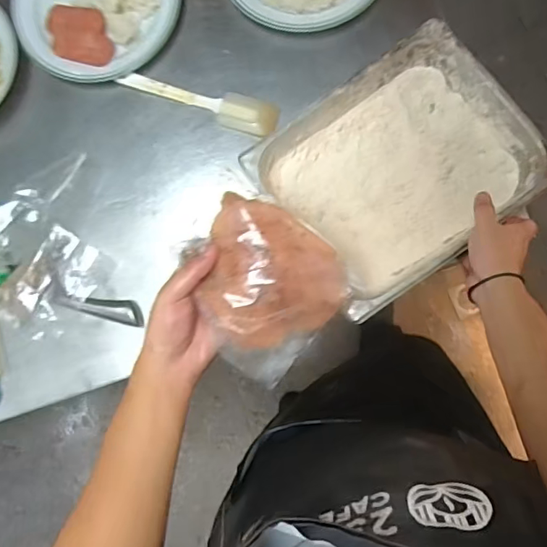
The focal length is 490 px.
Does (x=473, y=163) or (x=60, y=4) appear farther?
(x=60, y=4)

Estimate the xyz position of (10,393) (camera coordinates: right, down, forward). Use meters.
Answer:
(-0.374, 0.171, 0.704)

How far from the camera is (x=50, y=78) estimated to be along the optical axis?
0.71 meters

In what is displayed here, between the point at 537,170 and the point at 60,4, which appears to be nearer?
the point at 537,170

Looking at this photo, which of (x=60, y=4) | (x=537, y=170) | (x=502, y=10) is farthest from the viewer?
(x=502, y=10)

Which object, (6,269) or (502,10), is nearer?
(6,269)

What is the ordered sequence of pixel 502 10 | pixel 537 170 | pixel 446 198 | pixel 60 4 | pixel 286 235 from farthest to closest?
pixel 502 10, pixel 60 4, pixel 446 198, pixel 537 170, pixel 286 235

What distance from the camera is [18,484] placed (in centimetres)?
160.0

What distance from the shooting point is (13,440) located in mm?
1590

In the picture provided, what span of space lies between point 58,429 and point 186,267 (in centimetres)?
138.6

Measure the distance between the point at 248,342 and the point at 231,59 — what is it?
0.46 metres

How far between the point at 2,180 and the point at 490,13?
1457 mm

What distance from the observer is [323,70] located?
0.69 meters

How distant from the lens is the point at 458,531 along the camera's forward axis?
251mm

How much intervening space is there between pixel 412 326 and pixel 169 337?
3.681 feet

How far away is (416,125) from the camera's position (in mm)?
661

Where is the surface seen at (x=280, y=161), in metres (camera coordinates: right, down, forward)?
(0.010, -0.157, 0.677)

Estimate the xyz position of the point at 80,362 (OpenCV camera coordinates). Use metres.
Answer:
(-0.270, 0.124, 0.687)

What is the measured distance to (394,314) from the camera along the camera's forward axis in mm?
1454

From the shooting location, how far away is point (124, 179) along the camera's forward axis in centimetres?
70.1

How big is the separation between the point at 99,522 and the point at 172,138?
503mm

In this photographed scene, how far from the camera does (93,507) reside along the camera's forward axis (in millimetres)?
408

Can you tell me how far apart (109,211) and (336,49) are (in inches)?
15.64
